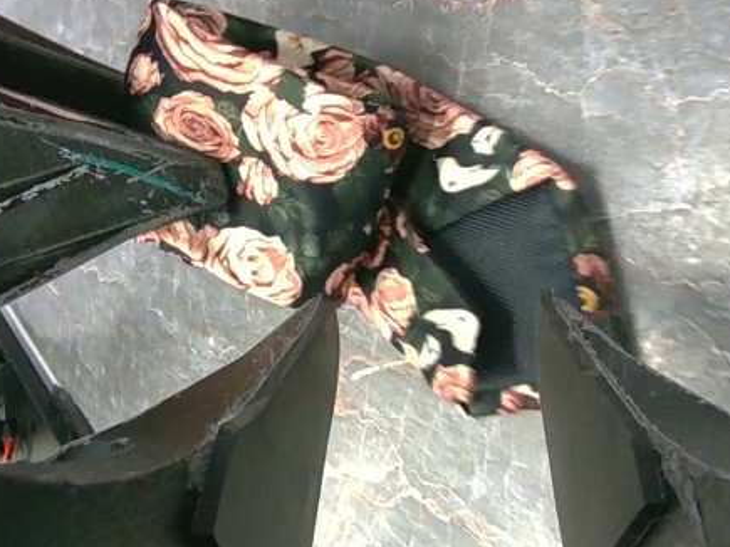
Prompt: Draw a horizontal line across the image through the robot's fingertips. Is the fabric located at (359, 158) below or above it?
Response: above

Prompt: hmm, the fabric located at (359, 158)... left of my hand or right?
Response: left

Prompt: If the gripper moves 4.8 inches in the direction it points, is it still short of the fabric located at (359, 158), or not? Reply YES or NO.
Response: NO

